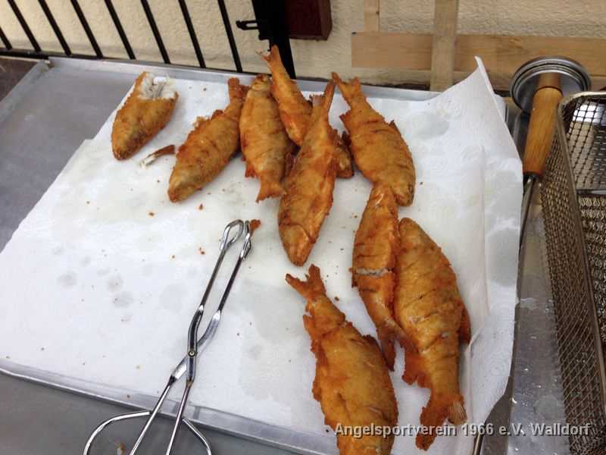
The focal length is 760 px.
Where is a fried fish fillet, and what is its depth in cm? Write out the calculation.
Pixel: (430, 325)
Opposite edges: (412, 221), (432, 441)
Apparent size = √((432 - 412)² + (441 - 221)²) = 221 px
True size ≈ 21.0 cm
Distance from the camera = focal length × true size / apparent size = 760 × 21.0 / 221 = 72.2 cm
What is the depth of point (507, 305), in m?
0.71
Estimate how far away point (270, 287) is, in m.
0.80
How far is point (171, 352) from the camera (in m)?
0.77
